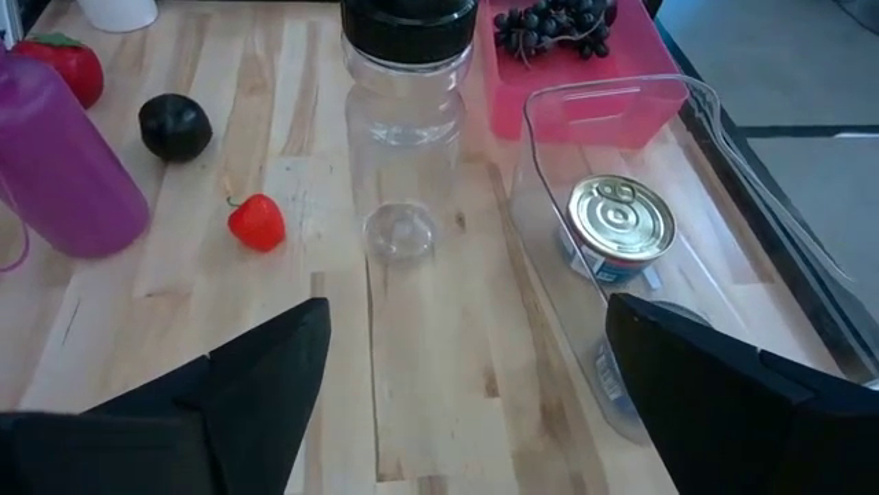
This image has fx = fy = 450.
Is the ribbed black cap at <407, 32> closer to the camera than the tin can at <621, 217>? Answer closer if so, farther if not. Closer
Is the claw currently positioned left of the ribbed black cap at <407, 32>? Return a boolean. False
With the ribbed black cap at <407, 32> as the fixed target, is the tin can at <621, 217> moved down or up in the image? Up
The tin can at <621, 217> is the target. Which way does the ribbed black cap at <407, 32> have to move in the image to reach it, right or left? Right
